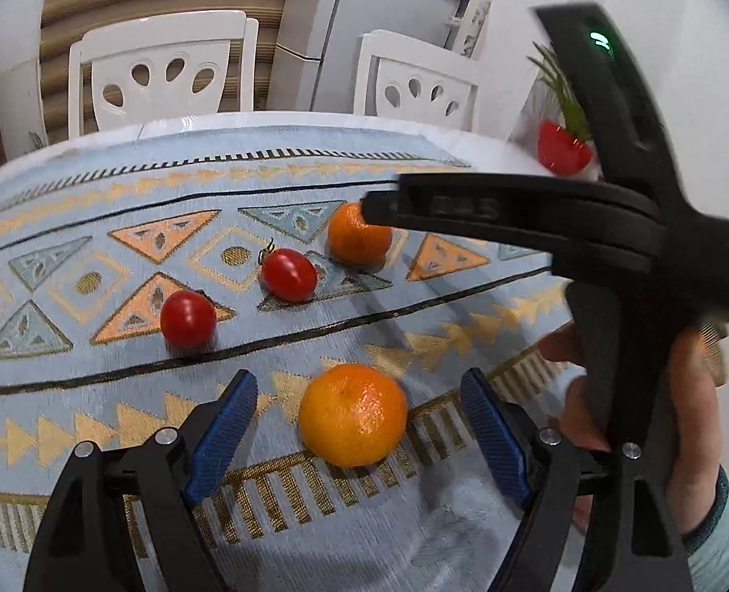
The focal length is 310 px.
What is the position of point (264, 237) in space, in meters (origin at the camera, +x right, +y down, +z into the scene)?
(-0.066, -0.039, 0.200)

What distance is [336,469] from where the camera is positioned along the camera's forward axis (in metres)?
0.121

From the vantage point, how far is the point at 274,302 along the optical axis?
0.171 m

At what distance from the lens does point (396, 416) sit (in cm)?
11.7

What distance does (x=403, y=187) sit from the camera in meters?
0.100

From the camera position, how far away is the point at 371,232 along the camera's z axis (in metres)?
0.190

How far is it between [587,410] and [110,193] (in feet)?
1.085

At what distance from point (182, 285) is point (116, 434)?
9.1cm

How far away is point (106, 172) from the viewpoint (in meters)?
0.198

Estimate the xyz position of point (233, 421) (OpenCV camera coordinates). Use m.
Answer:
(-0.042, 0.041, 0.090)

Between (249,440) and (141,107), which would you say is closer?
(249,440)

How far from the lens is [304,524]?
0.334 feet

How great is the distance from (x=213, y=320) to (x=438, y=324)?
13.0 cm

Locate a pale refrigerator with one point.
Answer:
[365, 11]

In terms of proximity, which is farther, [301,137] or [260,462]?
[301,137]

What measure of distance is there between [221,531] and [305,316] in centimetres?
11.8

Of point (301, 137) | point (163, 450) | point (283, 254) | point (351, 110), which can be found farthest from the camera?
point (351, 110)

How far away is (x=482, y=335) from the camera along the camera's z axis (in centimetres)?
19.6
